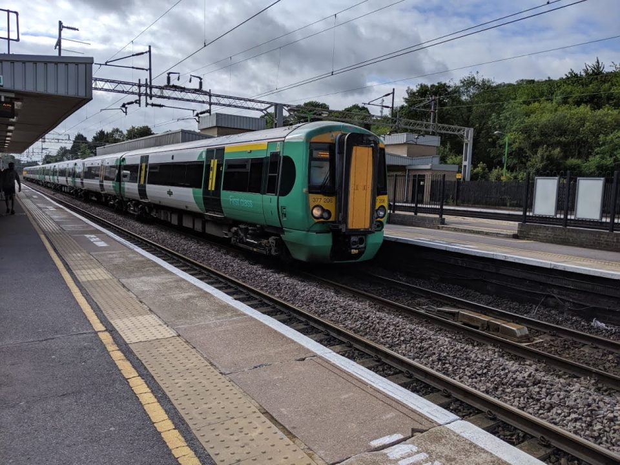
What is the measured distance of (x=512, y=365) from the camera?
521 centimetres

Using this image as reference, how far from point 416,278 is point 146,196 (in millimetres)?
10572

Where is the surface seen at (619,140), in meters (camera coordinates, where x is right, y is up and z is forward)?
(23.69, 7.04, 36.38)

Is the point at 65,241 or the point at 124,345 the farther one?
the point at 65,241

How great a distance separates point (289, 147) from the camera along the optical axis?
891cm

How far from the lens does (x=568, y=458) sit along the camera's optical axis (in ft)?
11.4

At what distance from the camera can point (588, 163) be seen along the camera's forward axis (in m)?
38.8

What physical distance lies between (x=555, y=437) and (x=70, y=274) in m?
7.81

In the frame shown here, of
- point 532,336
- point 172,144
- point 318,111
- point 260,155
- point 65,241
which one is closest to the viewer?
point 532,336

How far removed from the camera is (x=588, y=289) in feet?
25.0

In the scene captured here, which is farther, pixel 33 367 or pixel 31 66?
pixel 31 66

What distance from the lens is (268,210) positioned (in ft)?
30.9

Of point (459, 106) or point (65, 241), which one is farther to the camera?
point (459, 106)

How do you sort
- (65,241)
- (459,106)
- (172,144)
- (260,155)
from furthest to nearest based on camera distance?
(459,106) → (172,144) → (65,241) → (260,155)

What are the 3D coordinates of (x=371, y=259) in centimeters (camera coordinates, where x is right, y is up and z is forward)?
(142, -64, 1105)

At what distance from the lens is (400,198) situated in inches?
843

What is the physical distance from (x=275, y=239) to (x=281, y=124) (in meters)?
17.7

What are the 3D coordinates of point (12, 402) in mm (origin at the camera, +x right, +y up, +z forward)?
(-2330, -1328, 3725)

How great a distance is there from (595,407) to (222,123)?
1273 inches

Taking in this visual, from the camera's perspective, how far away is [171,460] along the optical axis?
3033 millimetres

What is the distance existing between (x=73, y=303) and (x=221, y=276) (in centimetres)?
287

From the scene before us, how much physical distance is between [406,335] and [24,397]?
423 centimetres

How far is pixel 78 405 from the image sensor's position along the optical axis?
371cm
